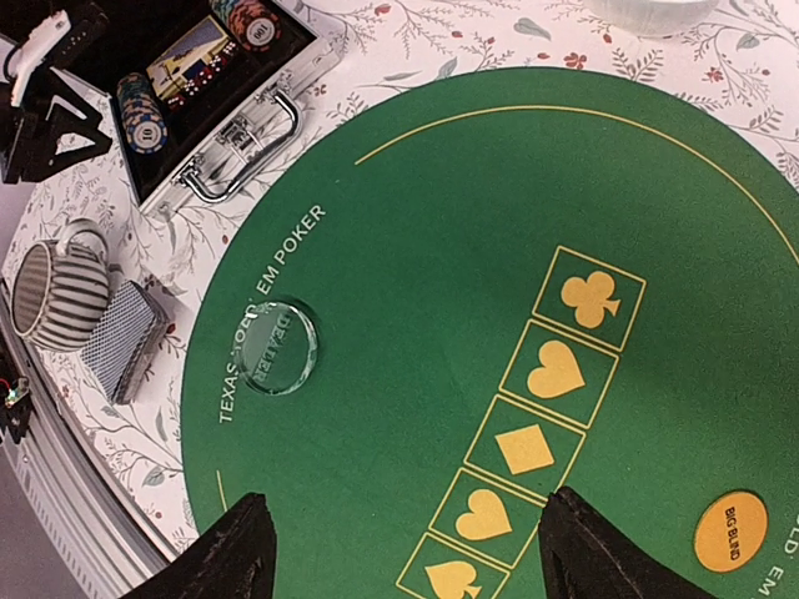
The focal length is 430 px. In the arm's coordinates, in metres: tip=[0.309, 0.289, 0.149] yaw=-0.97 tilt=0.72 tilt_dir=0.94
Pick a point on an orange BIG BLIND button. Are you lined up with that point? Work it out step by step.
Orange BIG BLIND button: pixel (730, 530)
Where the gripper would land, going straight down: (477, 445)
Gap right in the picture ~ 0.150 m
Gap up in the picture ~ -0.066 m
Picture right, in the arm's axes = (cos(yaw), sin(yaw)) = (cos(-0.97), sin(-0.97)) = (0.565, -0.825)
Picture up, in the arm's axes = (-sin(yaw), cos(yaw)) = (0.825, 0.565)
Move = gap right * picture right + gap up * picture up = 0.150 * (0.565, -0.825) + (-0.066) * (0.825, 0.565) = (0.030, -0.161) m
Goal = tip + move = (0.309, 0.289) + (0.030, -0.161) = (0.339, 0.128) m
Length of the move = sqrt(0.030**2 + (-0.161)**2) = 0.164 m
Lined up (within 0.02 m)? 0.164 >= 0.02, so no
